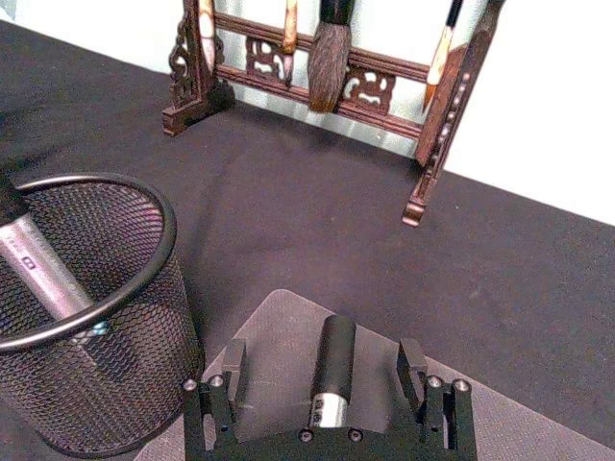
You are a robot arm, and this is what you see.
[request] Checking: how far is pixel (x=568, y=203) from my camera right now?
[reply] 32.7 centimetres
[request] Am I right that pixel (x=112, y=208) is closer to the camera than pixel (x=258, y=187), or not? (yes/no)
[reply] yes
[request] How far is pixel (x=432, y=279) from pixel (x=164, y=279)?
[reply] 18.5 centimetres
